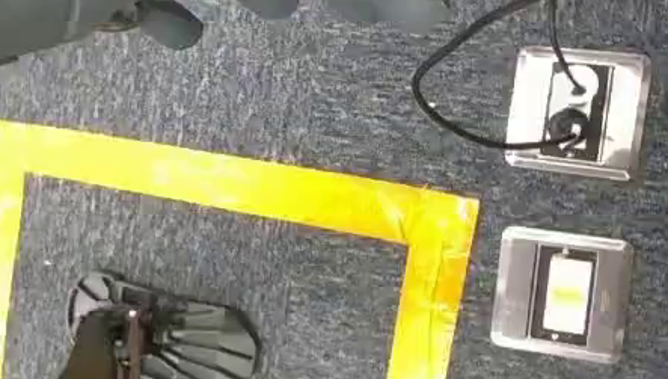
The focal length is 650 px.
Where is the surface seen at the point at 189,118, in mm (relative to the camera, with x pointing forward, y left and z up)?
(726, 166, 81)

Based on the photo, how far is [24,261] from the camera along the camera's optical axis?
0.794 meters

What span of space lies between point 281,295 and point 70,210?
287 mm

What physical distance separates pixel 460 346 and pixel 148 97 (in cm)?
43.9

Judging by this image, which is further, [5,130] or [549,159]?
[5,130]

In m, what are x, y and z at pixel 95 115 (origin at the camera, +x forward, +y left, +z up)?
(0.757, 0.288, 0.089)

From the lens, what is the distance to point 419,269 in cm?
67.3

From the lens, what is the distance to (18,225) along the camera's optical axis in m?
0.794

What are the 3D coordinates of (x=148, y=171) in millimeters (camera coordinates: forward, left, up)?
(742, 218, 21)

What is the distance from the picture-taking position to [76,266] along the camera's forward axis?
77.5 centimetres

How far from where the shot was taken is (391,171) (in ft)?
2.209

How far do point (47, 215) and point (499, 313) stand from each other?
542 millimetres

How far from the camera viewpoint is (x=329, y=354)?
27.66 inches

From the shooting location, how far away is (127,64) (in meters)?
0.742

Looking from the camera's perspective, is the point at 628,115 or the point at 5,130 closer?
the point at 628,115

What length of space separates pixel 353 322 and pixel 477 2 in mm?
350

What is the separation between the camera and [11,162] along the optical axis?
0.791 metres

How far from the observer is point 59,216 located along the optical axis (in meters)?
0.777

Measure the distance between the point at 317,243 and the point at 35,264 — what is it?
0.373 m

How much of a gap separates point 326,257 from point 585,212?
25.9 cm
